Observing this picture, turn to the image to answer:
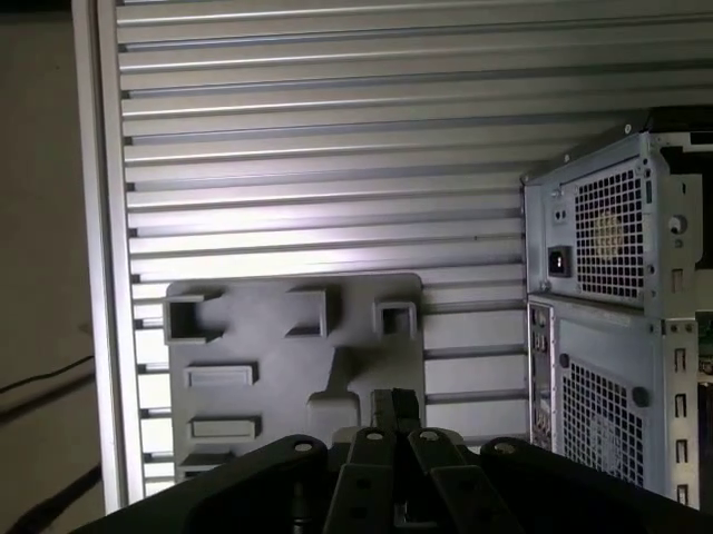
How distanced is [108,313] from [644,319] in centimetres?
39.8

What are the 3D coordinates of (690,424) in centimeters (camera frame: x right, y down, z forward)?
(16.0, 7.3, 20.9)

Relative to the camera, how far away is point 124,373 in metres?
0.384

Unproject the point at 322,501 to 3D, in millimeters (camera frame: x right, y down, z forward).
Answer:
(-8, 56, 106)

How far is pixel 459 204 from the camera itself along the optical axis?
0.377m

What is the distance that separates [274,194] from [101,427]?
10.08 inches

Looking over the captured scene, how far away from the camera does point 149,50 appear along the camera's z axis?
376 mm

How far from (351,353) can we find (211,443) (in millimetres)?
143

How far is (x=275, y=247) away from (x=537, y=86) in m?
0.263

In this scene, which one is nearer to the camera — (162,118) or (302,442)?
(302,442)

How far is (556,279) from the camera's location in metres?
0.347

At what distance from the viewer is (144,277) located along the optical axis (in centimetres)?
38.4

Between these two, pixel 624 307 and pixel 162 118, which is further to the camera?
pixel 162 118

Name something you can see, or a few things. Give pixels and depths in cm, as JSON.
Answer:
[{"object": "tray", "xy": [291, 368], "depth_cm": 37.5}]

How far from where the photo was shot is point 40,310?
3.920 feet

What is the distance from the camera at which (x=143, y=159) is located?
0.381 m

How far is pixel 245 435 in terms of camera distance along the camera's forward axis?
1.207 ft

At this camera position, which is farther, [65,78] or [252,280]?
[65,78]
